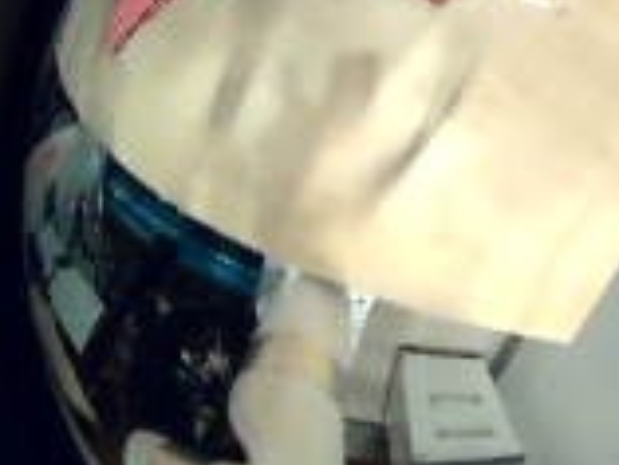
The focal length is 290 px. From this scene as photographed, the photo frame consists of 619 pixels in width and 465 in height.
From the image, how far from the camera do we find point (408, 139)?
0.264 metres

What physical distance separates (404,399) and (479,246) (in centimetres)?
96.8

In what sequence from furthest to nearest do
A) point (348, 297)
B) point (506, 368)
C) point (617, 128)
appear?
point (506, 368) → point (348, 297) → point (617, 128)

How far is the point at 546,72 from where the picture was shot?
195 millimetres

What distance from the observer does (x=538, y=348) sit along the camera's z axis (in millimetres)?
846

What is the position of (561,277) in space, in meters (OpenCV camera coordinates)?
(0.278, 0.064, 0.264)

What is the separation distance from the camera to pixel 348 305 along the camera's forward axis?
14.54 inches

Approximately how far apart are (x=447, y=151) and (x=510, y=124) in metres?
0.067

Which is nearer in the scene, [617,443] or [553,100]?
[553,100]

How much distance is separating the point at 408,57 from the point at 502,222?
18.8 centimetres

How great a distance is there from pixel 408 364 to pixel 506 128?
1.124 meters

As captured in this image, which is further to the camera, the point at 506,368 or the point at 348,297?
the point at 506,368

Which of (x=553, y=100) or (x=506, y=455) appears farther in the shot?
(x=506, y=455)

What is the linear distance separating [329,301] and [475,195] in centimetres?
18.4

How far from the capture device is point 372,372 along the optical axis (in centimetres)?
135.3

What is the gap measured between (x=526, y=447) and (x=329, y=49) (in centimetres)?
127.5

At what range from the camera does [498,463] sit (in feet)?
2.430

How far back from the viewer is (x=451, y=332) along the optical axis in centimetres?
114.6

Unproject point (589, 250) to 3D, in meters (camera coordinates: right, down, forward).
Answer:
(0.306, 0.029, 0.240)

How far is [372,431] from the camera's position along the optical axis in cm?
157.0

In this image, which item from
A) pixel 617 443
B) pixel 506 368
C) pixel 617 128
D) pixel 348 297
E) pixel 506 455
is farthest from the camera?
pixel 506 368

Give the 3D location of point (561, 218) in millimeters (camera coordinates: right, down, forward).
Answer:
(254, -12, 239)

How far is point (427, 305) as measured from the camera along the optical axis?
326 millimetres
